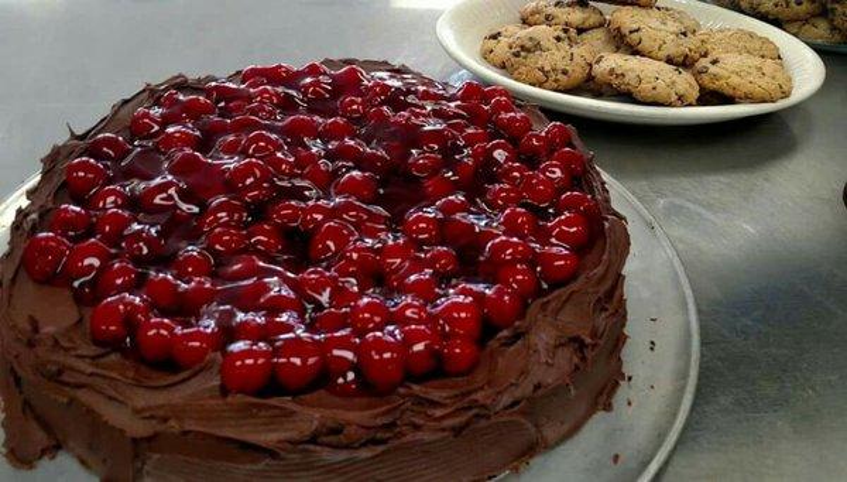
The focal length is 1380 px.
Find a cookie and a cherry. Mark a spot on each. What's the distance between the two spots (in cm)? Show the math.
Cookie: at (645, 79), depth ≈ 77.5 cm
Cherry: at (381, 361), depth ≈ 50.5 cm
Offset in the image plane ≈ 19.4 cm
Depth offset = 77.5 - 50.5 = 27.0 cm
Straight-line distance = sqrt(offset in the image plane^2 + depth offset^2) = sqrt(19.4^2 + 27.0^2) = 33.2 cm
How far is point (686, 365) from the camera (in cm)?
60.0
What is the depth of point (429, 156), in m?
0.63
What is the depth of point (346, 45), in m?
0.95
